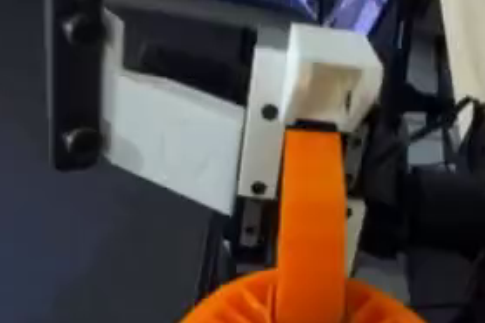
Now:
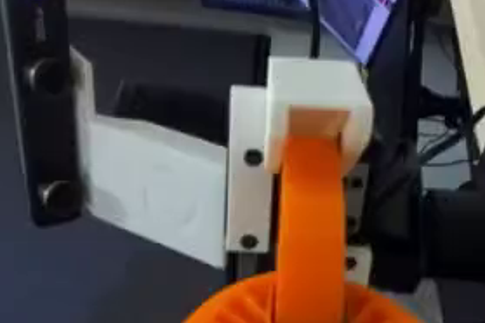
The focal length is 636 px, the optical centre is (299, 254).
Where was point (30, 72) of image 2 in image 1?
[66, 25]
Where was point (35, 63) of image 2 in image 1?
[71, 17]
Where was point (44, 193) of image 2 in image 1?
[67, 139]
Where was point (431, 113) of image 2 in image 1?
[415, 109]
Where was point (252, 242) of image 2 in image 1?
[261, 187]
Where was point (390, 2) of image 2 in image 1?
[381, 0]
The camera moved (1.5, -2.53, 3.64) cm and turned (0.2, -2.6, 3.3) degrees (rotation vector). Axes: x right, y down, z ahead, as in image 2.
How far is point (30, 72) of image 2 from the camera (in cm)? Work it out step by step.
Match in image 1: (66, 25)
Lens distortion: small
Corrected for the turn = (66, 25) rotated by (-0.2, 2.6, -3.3) degrees = (86, 44)
Parallax in x = 86 - 30 = 56 px
Pixels from centre = 86 - 299 = -213 px
Depth = (focal length * move right - pixels from centre * move ahead) / parallax = (636 * 1.5 - (-213) * 3.64) / 56 = (954 - (-775.32)) / 56 = 1729.32 / 56 = 30.9 cm
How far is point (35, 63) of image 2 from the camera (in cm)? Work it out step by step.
Match in image 1: (71, 17)
Lens distortion: small
Corrected for the turn = (71, 17) rotated by (-0.2, 2.6, -3.3) degrees = (90, 36)
Parallax in x = 90 - 35 = 55 px
Pixels from centre = 90 - 299 = -209 px
Depth = (focal length * move right - pixels from centre * move ahead) / parallax = (636 * 1.5 - (-209) * 3.64) / 55 = (954 - (-760.76)) / 55 = 1714.76 / 55 = 31.2 cm
